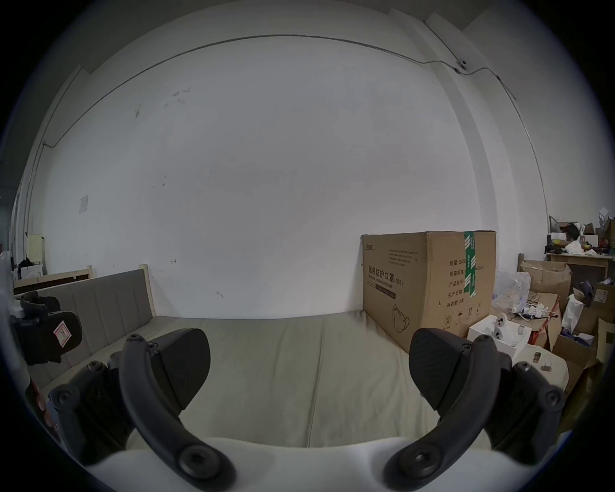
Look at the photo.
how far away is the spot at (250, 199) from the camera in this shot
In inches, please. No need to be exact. I'd say 42 in.
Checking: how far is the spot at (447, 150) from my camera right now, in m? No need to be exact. Its depth is about 1.15 m.
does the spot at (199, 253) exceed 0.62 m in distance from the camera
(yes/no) yes
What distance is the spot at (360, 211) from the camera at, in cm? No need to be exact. Somewhere near 112 cm.
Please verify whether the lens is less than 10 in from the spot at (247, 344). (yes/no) no
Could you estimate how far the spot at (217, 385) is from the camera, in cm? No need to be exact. The camera is 45 cm from the spot at (217, 385).
